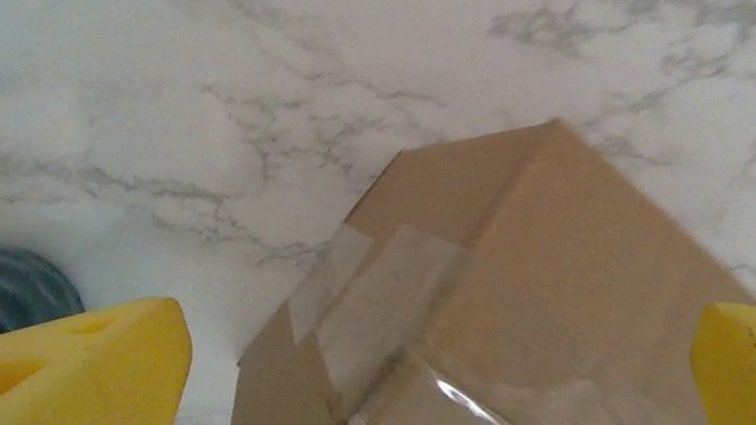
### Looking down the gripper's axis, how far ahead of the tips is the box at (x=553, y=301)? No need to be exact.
4 cm

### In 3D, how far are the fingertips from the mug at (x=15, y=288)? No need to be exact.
18 cm

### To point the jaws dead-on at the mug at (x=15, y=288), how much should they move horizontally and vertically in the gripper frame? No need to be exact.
Left: 15 cm; down: 6 cm

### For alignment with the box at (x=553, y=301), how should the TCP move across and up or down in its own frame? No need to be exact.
Right: 3 cm; down: 3 cm

